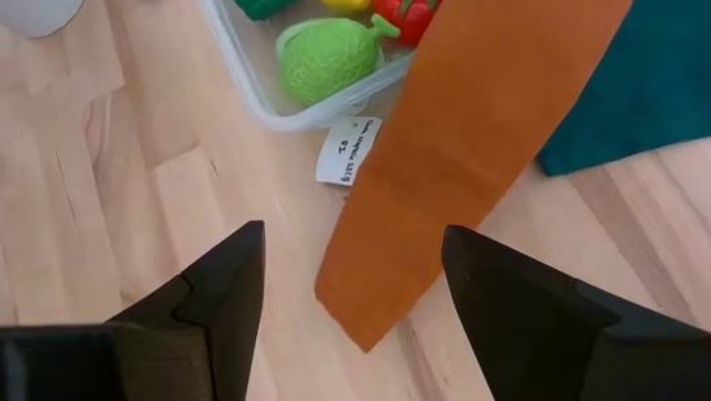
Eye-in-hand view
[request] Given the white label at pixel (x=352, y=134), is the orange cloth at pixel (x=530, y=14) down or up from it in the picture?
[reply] Up
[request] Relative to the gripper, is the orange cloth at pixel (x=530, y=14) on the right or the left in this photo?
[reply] Right
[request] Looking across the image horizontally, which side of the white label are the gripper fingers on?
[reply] Left
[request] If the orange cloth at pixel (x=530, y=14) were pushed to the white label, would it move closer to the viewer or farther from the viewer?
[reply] Farther
